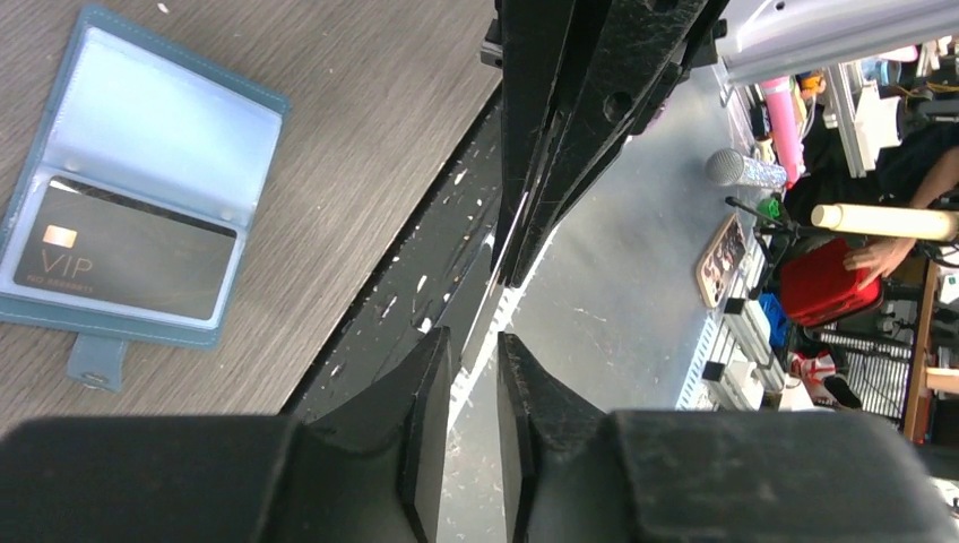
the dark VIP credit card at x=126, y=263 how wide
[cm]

Somewhere near 5.3cm.

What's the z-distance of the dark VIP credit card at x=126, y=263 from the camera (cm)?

Estimated at 24.8cm.

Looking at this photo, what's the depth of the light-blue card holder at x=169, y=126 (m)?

That's 0.256m.

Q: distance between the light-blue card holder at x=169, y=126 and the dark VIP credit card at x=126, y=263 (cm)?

Around 7.5cm.

